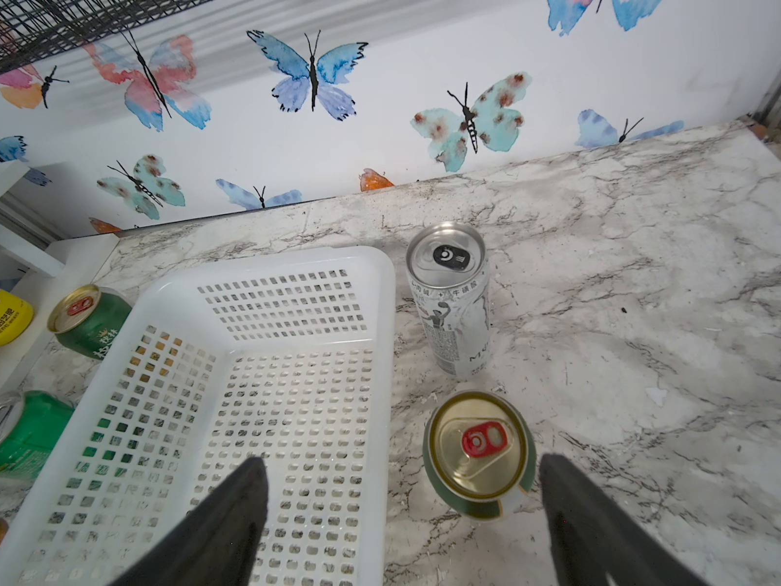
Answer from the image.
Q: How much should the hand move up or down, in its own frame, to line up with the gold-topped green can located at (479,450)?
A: Down by 2.6 in.
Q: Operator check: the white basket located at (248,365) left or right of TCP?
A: Left.
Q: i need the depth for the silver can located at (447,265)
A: Approximately 8.4 in.
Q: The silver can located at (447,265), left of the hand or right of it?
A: Right.
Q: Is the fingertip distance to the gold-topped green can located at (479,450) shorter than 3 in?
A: No.
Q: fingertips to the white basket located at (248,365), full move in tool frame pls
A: Left by 6.7 in, down by 5.9 in, forward by 9.3 in.
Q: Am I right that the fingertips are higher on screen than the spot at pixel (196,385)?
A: No.
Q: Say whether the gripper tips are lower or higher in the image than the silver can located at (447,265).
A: Lower.
